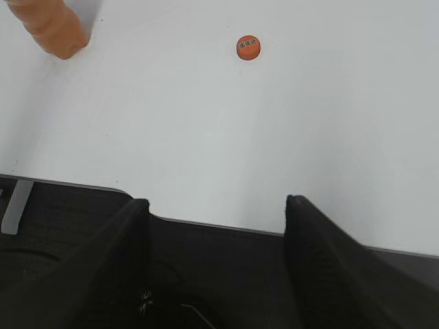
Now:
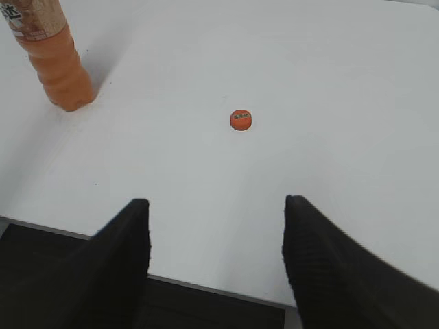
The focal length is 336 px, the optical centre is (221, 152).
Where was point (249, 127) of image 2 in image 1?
[257, 55]
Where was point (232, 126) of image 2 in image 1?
[238, 56]
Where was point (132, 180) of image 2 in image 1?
[141, 127]
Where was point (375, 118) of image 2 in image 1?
[399, 28]
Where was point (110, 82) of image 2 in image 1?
[101, 20]
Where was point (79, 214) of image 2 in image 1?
[95, 167]
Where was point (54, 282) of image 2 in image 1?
on the gripper
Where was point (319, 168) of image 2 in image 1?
[337, 94]
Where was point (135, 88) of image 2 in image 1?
[129, 23]
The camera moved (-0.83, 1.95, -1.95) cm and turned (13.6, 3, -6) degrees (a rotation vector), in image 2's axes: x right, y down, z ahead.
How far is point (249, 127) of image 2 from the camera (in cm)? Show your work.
In image 1: (257, 55)
Lens distortion: small
Without the rotation = (257, 55) rotated by (-13.6, -3, 6) degrees = (244, 141)
Shift in y = 141 - 127 = 14 px
Pixels from centre = 141 - 152 = -11 px
Depth = (focal length × move down - pixels from centre × move ahead) / shift = (336 × 1.95 - (-11) × (-1.95)) / 14 = (655.2 - 21.45) / 14 = 633.75 / 14 = 45.3 cm
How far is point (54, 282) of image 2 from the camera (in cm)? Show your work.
In image 1: it moves with the camera, so can't triangulate
Estimated depth ≈ 7.1 cm
